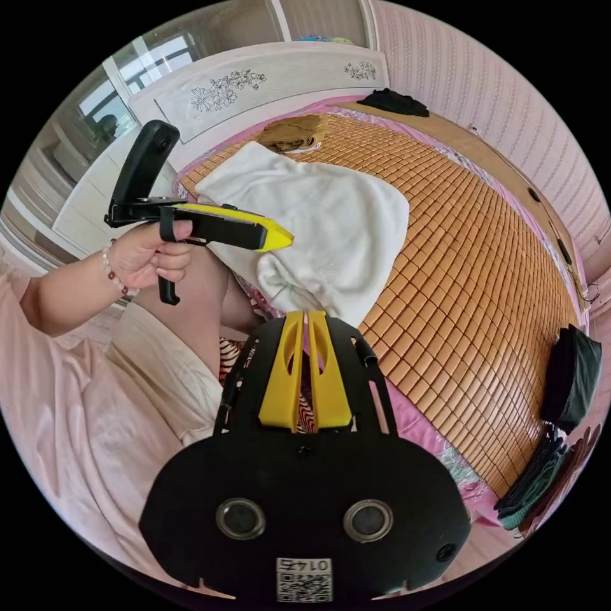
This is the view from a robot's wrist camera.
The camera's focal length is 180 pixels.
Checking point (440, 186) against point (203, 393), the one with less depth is point (203, 393).
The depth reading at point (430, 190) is 369 millimetres.
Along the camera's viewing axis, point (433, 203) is 354 millimetres out.
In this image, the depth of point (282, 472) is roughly 38 millimetres.
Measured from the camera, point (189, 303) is 278 millimetres away.
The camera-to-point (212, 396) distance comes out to 231 millimetres.
